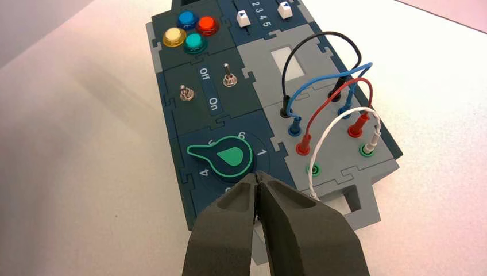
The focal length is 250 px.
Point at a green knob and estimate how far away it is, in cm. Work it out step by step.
Location: (230, 156)
Edges: (212, 168), (236, 136)
Span in pixels = √((236 − 212)² + (168 − 136)²) = 40 px
Physical span ≈ 3.8 cm
Depth = focal length × physical span ÷ span in pixels = 250 × 3.8 ÷ 40 = 23.8 cm
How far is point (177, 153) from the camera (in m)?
0.258
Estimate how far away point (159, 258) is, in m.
0.299
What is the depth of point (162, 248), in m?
0.303
